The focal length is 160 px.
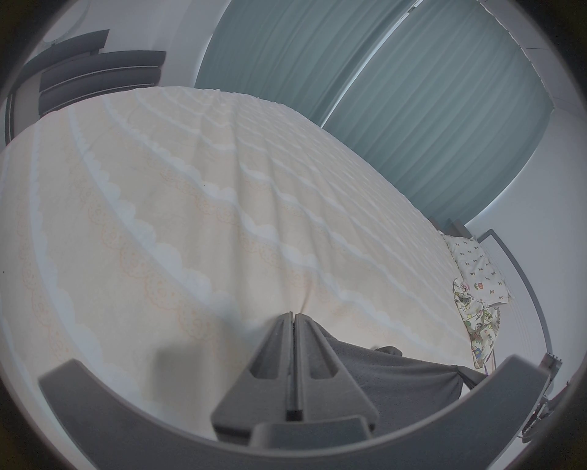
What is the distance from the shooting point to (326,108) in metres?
1.108

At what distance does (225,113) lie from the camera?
11.58 inches

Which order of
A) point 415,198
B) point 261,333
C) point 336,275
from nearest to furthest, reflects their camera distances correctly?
point 261,333
point 336,275
point 415,198

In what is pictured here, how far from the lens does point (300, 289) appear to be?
128 mm

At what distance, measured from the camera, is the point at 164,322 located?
68 millimetres

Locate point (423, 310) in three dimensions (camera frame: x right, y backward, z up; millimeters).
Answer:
(231, -215, -133)

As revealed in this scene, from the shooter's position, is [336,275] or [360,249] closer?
[336,275]

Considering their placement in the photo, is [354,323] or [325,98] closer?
[354,323]

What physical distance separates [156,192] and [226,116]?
0.942 ft

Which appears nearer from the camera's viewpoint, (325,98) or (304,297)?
(304,297)

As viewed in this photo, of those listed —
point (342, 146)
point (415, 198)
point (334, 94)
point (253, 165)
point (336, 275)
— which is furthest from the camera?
point (415, 198)

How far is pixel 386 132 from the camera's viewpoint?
41.82 inches

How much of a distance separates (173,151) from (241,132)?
15.9cm

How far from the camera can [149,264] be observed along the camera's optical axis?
0.080 metres

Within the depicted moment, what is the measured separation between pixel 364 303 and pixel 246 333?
0.126 metres

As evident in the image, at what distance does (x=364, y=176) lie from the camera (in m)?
0.583

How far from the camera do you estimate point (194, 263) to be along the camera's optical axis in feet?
0.319

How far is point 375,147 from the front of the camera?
1.172 m

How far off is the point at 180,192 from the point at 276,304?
127mm

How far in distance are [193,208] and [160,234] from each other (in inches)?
1.44

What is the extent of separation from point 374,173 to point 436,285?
0.740m

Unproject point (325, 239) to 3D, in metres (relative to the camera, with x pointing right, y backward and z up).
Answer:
(0.039, -0.188, -0.005)

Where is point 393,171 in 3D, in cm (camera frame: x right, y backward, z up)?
(91.7, -123.5, 57.7)
